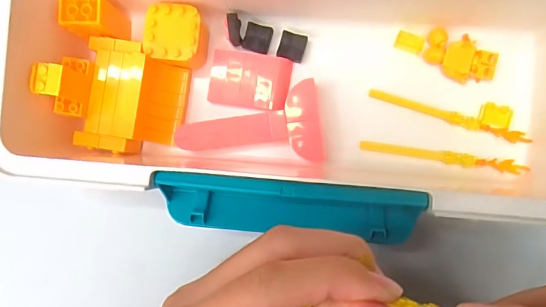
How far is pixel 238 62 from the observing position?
26.0 cm

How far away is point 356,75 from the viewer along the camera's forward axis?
257 mm

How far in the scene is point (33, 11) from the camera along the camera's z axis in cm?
22.1

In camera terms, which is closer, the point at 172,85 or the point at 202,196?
the point at 202,196

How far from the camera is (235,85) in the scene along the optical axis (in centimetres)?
25.9

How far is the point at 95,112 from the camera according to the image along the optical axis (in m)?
0.24

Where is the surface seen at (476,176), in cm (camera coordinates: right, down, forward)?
(11.8, 1.3, 24.9)

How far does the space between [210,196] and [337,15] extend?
0.13 meters

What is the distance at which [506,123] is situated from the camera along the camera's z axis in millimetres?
244

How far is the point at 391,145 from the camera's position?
256 mm

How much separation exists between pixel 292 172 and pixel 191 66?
9.0cm

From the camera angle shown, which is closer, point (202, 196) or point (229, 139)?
point (202, 196)

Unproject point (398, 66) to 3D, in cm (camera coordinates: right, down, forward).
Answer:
(7.5, -5.2, 25.5)

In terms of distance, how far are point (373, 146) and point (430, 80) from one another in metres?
0.05

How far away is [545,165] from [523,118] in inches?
1.17

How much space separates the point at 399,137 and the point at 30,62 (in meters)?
0.21

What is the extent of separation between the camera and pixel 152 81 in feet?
0.82

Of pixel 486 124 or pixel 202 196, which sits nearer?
pixel 202 196

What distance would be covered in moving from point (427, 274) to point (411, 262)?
0.01 meters

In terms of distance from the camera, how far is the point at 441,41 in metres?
0.25

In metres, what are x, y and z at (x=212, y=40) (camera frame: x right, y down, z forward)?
(-0.038, -0.070, 0.265)
